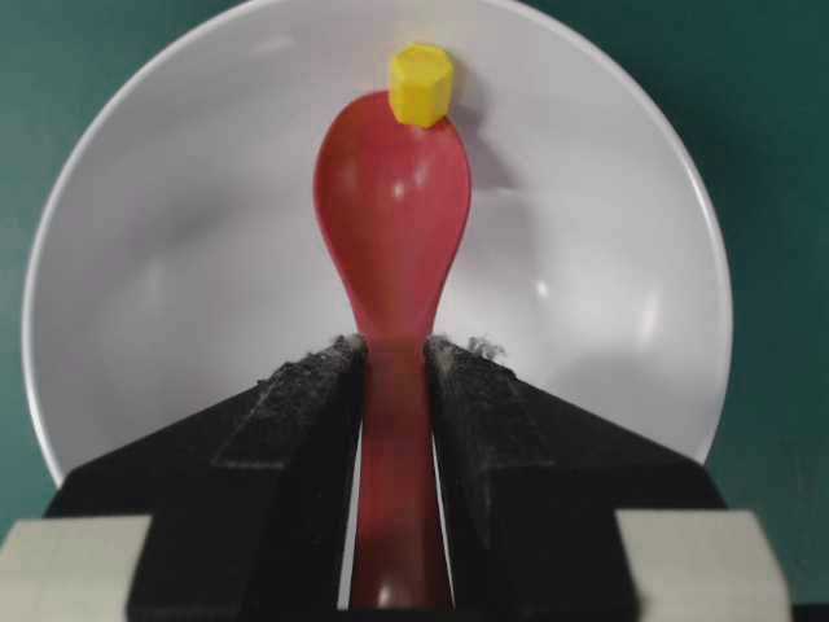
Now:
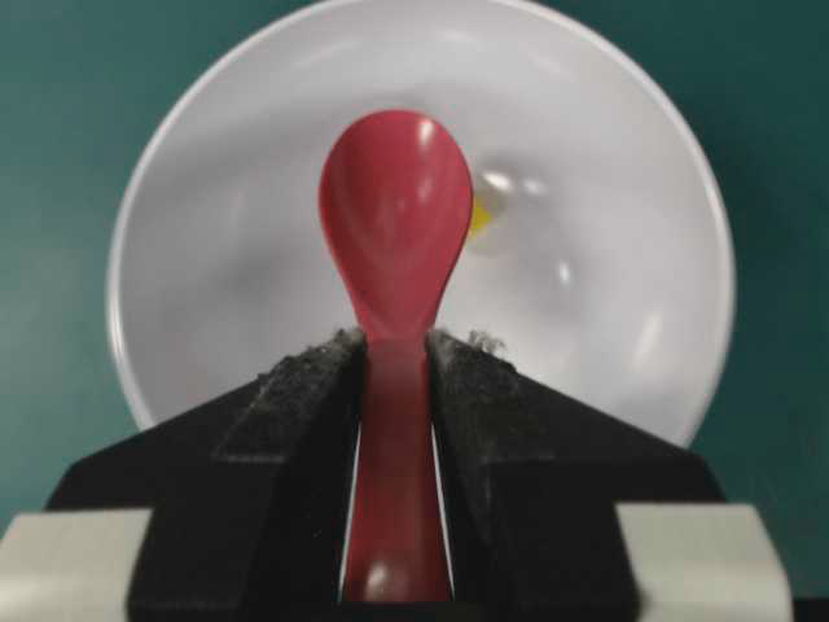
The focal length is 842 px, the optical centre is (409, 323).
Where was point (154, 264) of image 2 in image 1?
[77, 332]
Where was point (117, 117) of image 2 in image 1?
[30, 118]
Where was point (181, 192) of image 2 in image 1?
[101, 248]
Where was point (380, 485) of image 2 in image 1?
moved
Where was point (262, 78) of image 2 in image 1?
[182, 113]
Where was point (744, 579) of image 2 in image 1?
on the gripper
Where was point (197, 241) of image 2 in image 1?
[125, 294]
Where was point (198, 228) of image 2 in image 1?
[125, 280]
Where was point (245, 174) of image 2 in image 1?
[173, 213]
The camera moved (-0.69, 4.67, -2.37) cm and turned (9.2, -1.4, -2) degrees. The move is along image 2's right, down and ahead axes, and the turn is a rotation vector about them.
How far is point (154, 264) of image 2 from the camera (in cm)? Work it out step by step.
Same point in image 1: (77, 332)
Lens distortion: small
Without the rotation = (77, 332) rotated by (-9.2, 1.4, 2) degrees = (94, 456)
Parallax in y = 456 − 264 = 192 px
Pixels from centre = 456 − 323 = 133 px
Depth = (focal length × move down − pixels from centre × move ahead) / parallax = (842 × 4.67 − 133 × (-2.37)) / 192 = (3932.14 − (-315.21)) / 192 = 4247.35 / 192 = 22.1 cm
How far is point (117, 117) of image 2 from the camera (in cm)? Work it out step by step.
Same point in image 1: (30, 118)
Lens distortion: small
Without the rotation = (30, 118) rotated by (-9.2, 1.4, 2) degrees = (69, 246)
Parallax in y = 246 − 117 = 129 px
Pixels from centre = 246 − 323 = -77 px
Depth = (focal length × move down − pixels from centre × move ahead) / parallax = (842 × 4.67 − (-77) × (-2.37)) / 129 = (3932.14 − 182.49) / 129 = 3749.65 / 129 = 29.1 cm
